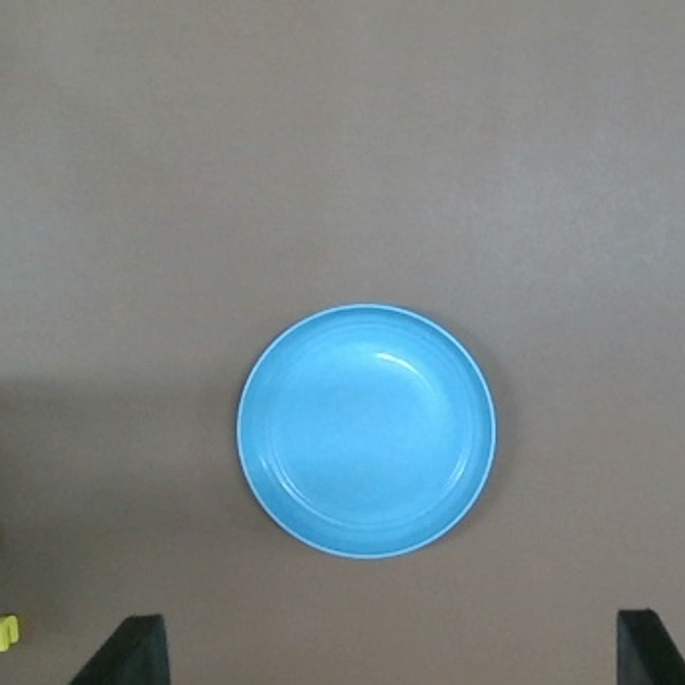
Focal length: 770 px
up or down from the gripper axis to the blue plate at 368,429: Down
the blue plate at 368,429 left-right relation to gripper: Left
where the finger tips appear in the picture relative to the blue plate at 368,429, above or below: Below
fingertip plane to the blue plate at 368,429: 437 millimeters
